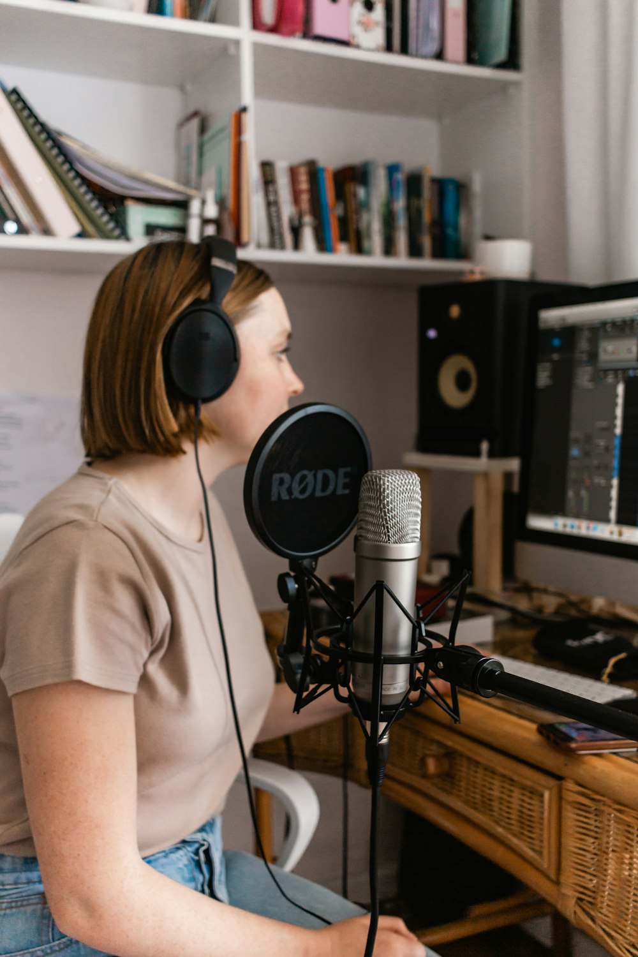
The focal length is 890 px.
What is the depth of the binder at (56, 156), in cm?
151.2
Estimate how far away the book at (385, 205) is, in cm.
184.1
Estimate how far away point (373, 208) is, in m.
1.813
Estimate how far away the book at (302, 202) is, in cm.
176.3
